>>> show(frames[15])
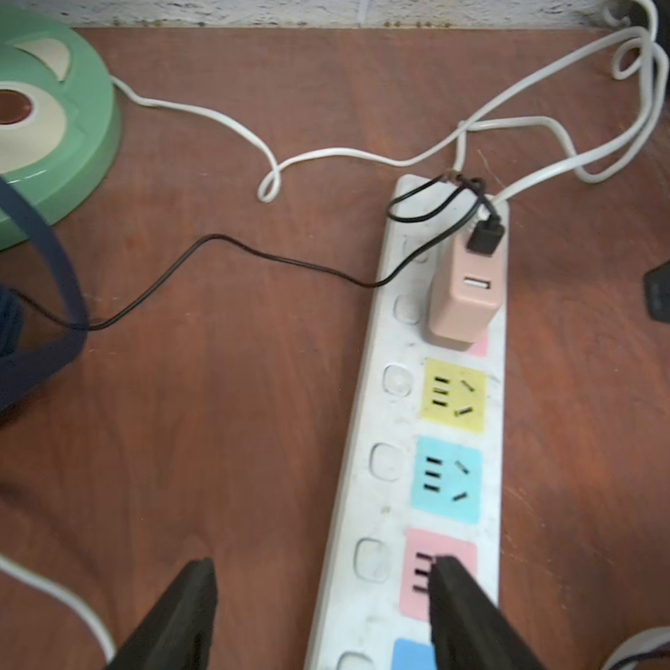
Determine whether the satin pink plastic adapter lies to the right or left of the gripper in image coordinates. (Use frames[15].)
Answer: Right.
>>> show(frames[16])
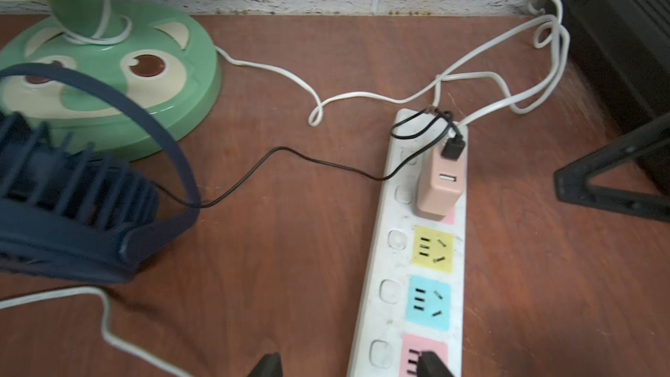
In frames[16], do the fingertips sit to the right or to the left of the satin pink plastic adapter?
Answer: Left.
